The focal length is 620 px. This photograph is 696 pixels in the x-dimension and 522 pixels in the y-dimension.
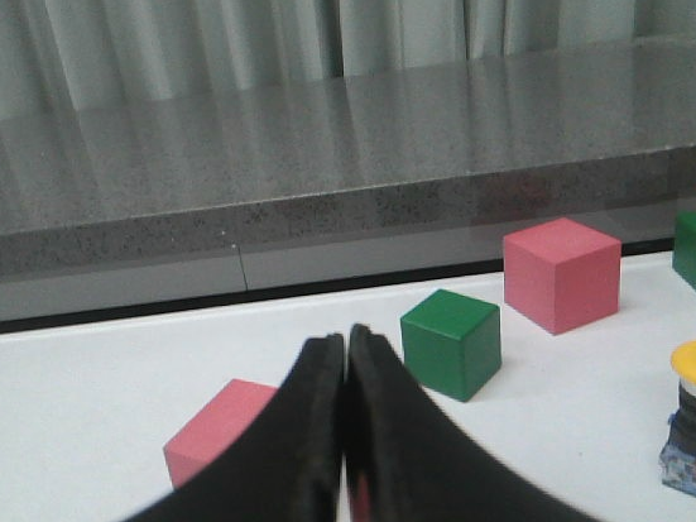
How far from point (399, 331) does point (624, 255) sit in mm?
218

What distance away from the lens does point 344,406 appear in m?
0.10

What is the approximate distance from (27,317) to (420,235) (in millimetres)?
348

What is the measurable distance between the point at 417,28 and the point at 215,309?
2.169 ft

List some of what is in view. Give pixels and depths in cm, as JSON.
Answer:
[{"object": "pink cube", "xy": [219, 430], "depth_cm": 30.5}]

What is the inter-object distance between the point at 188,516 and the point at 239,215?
463 mm

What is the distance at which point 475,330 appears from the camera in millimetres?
393

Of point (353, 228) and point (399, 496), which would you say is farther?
point (353, 228)

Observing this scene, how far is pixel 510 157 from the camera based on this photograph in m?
0.53

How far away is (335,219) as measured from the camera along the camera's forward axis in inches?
20.36

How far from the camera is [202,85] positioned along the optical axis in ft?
3.46

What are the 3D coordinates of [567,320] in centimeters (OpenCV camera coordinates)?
(15.8, 4.2, 45.2)

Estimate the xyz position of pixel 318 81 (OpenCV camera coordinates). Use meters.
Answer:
(-0.047, -0.293, 1.005)

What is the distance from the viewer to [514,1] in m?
0.94

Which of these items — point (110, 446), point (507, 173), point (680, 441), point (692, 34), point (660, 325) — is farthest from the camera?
point (692, 34)

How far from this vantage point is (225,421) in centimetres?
30.9

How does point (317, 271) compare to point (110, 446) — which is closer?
point (110, 446)

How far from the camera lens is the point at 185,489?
2.63 inches
